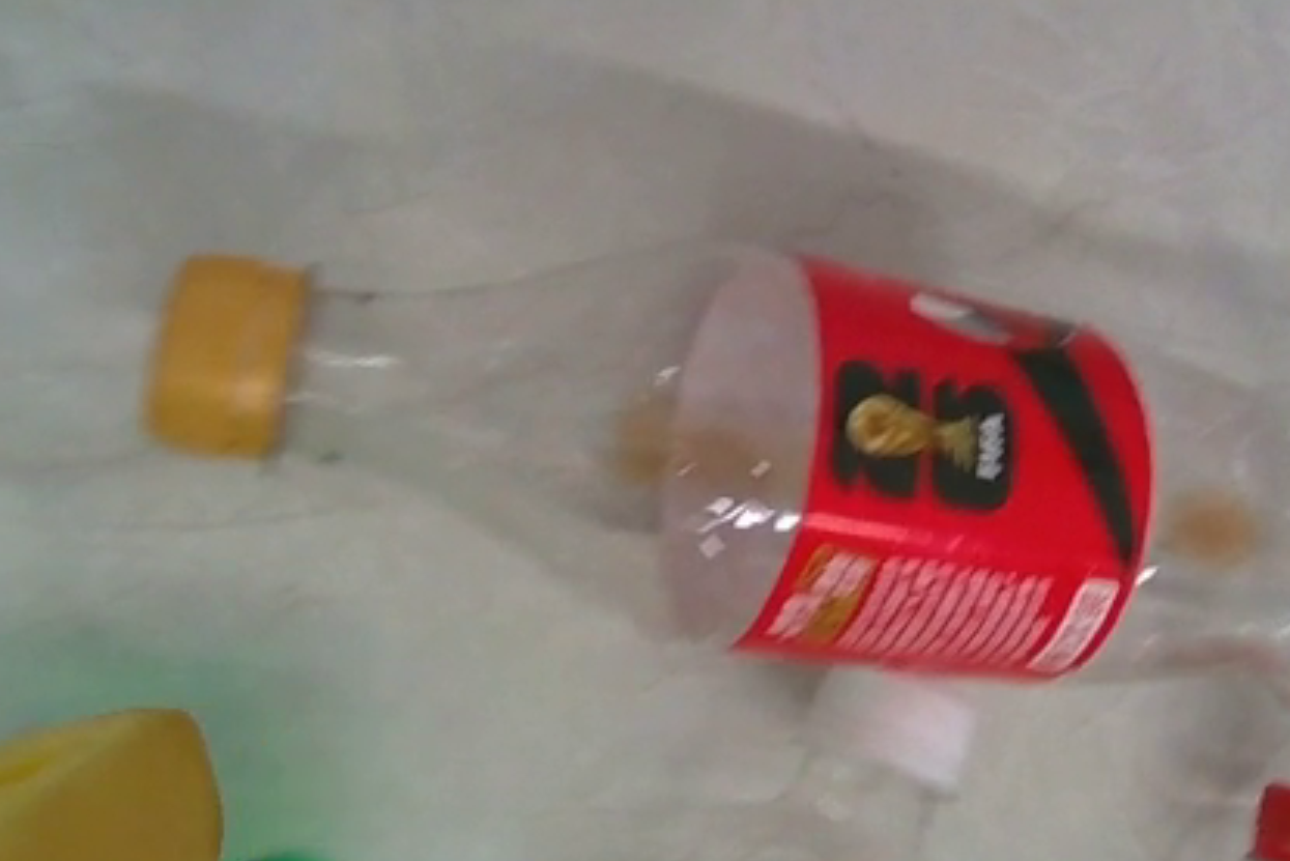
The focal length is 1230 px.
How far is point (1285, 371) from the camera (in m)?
0.317
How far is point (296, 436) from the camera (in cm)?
21.5
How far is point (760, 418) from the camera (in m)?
0.186
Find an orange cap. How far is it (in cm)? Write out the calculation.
Position in the image: (234, 312)
Endpoints: (206, 451), (244, 259)
Apparent size = √((244 − 206)² + (451 − 259)²) = 196 px
Real size ≈ 2.8 cm
Depth = focal length × real size ÷ apparent size = 1230 × 2.8 ÷ 196 = 17.6 cm
